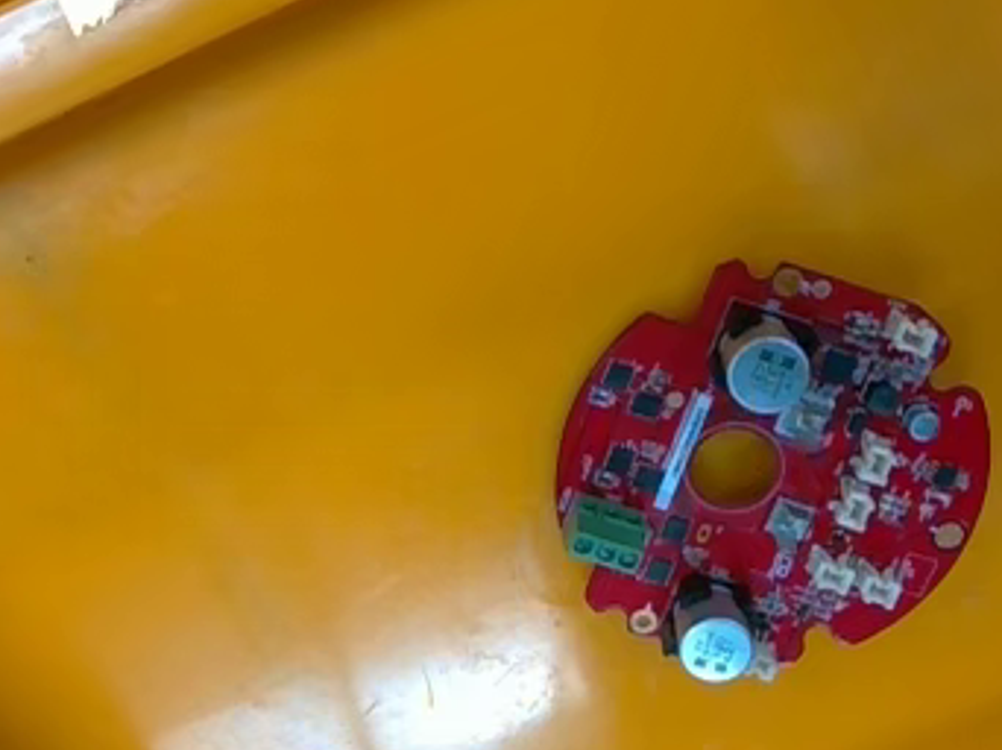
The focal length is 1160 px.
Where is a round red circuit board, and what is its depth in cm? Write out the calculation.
Position in the image: (868, 490)
Opposite edges: (575, 406), (968, 533)
Span in the image = sqrt((968 - 575)^2 + (533 - 406)^2) = 413 px
Real span: about 9.0 cm
Depth = focal length * real span / span in the image = 1160 * 9.0 / 413 = 25.3 cm
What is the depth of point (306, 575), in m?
0.256
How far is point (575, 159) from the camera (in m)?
0.225
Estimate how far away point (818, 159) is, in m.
0.230
